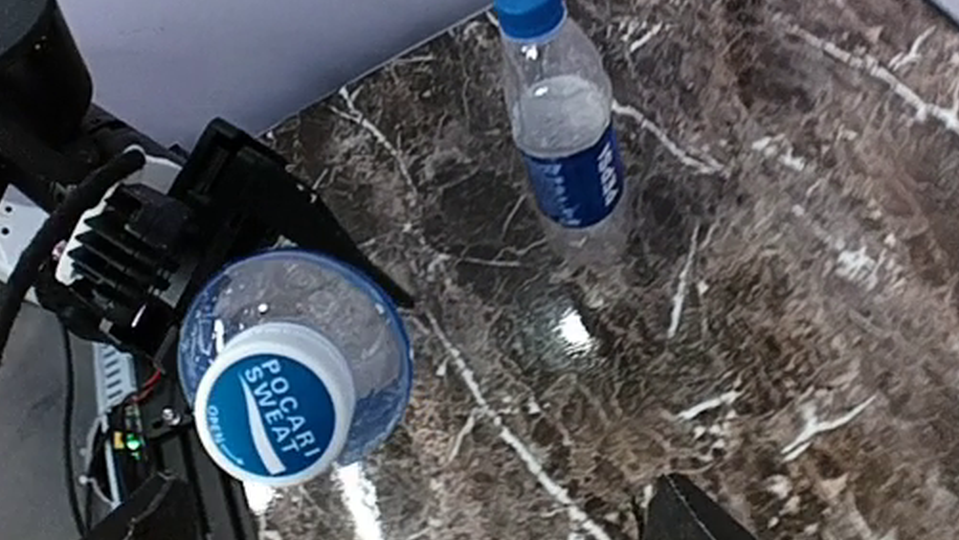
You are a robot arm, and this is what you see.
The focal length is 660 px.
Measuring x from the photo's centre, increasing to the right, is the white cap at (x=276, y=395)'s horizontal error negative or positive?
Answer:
negative
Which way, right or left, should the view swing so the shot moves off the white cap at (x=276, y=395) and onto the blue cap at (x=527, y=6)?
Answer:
right
